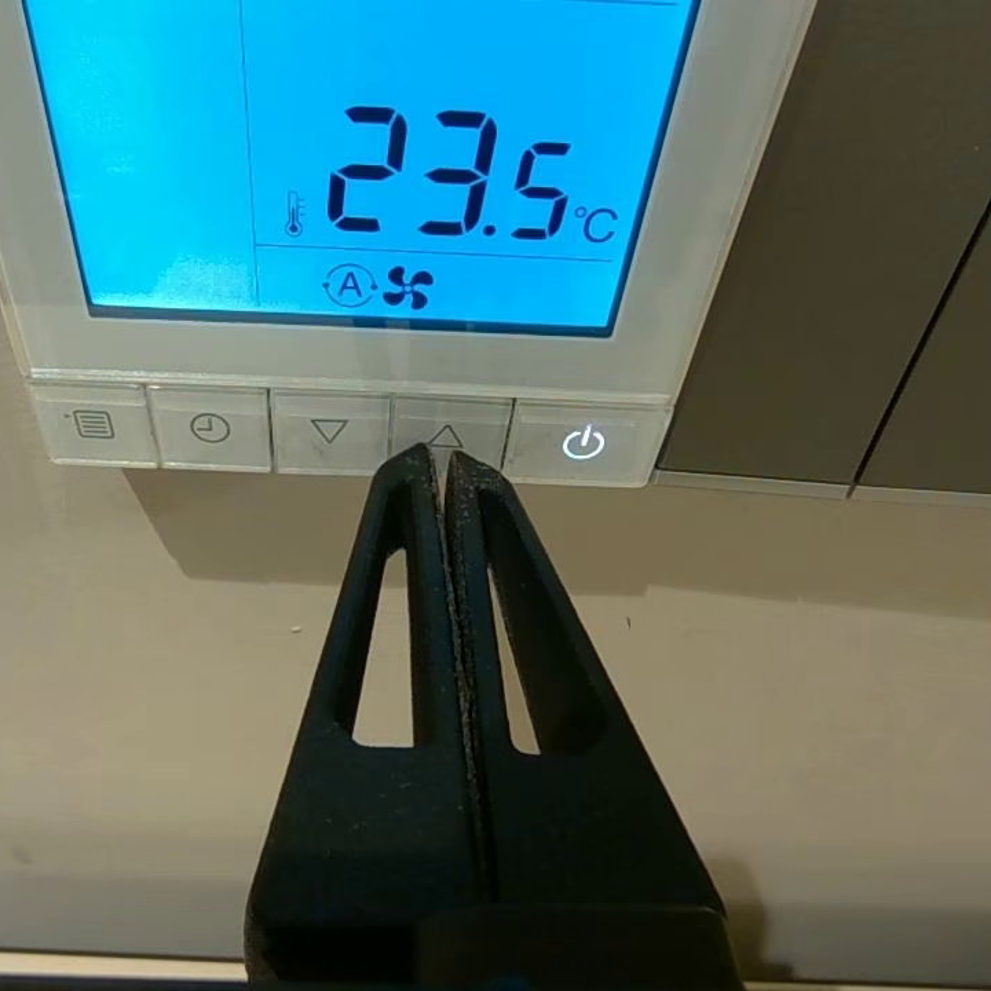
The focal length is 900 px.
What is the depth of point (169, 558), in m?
0.170
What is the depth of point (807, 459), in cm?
12.6
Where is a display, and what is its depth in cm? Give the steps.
Position in the image: (357, 163)
Opposite edges: (59, 167), (654, 167)
Size in the image = 654 − 59 = 595 px
True size ≈ 6.5 cm
Depth = focal length × true size ÷ size in the image = 900 × 6.5 ÷ 595 = 9.8 cm
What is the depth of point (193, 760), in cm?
22.4
